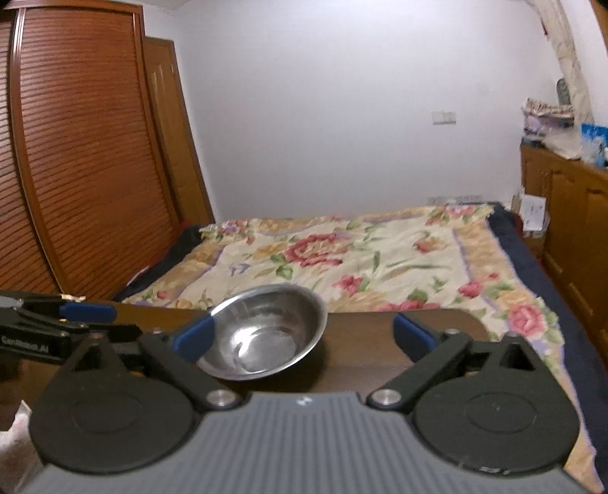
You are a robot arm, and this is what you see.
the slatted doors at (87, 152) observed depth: 0.807 metres
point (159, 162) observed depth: 1.187 metres
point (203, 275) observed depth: 1.055 metres
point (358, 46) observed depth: 1.526 metres
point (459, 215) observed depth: 1.062 metres
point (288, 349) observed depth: 0.249 metres
